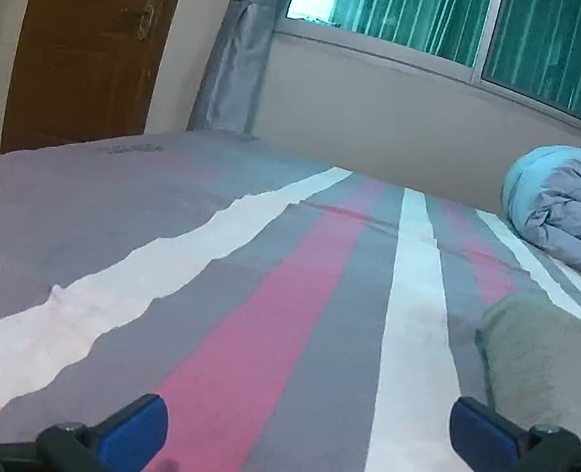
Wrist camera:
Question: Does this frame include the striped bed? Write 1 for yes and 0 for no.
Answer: 1

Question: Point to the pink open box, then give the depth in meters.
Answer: Not in this picture

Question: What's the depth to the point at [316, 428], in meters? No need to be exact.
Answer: Around 0.2 m

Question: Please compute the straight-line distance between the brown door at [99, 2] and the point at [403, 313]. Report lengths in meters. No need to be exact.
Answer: Around 1.9 m

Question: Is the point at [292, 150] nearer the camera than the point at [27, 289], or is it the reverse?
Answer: The point at [27, 289]

